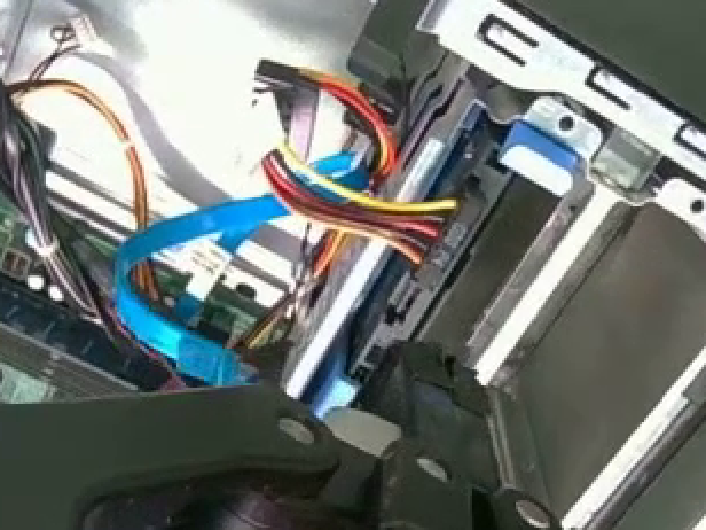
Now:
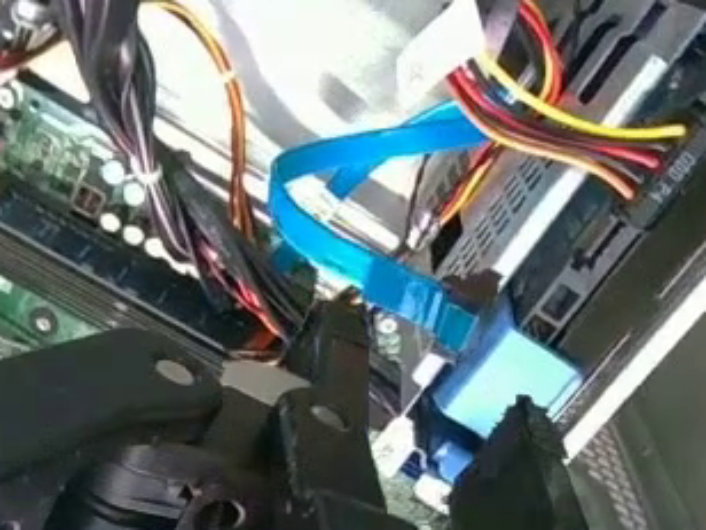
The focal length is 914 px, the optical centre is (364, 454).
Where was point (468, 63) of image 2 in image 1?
[273, 152]
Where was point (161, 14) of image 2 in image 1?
[62, 95]
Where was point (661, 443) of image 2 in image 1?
[542, 460]
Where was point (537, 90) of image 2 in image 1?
[377, 154]
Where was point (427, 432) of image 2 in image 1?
hidden
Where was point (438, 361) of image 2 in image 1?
hidden
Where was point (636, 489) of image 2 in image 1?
hidden
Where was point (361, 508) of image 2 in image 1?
on the gripper
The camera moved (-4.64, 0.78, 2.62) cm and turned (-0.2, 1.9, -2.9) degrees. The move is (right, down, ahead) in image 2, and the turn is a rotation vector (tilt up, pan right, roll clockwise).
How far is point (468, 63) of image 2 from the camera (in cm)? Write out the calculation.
In image 1: (273, 152)
Lens distortion: small
With the camera's turn undone = (273, 152) rotated by (0.2, -1.9, 2.9) degrees = (258, 142)
Parallax in x = 258 - 468 = -210 px
Pixels from centre = 258 - 364 = -106 px
Depth = (focal length * move right - pixels from centre * move ahead) / parallax = (914 * (-4.64) - (-106) * 2.62) / (-210) = (-4240.96 - (-277.72)) / (-210) = -3963.24 / (-210) = 18.9 cm
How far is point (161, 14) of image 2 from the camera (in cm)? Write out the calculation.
In image 1: (62, 95)
Lens distortion: small
With the camera's turn undone = (62, 95) rotated by (0.2, -1.9, 2.9) degrees = (47, 71)
Parallax in x = 47 - 161 = -114 px
Pixels from centre = 47 - 364 = -317 px
Depth = (focal length * move right - pixels from centre * move ahead) / parallax = (914 * (-4.64) - (-317) * 2.62) / (-114) = (-4240.96 - (-830.54)) / (-114) = -3410.42 / (-114) = 29.9 cm
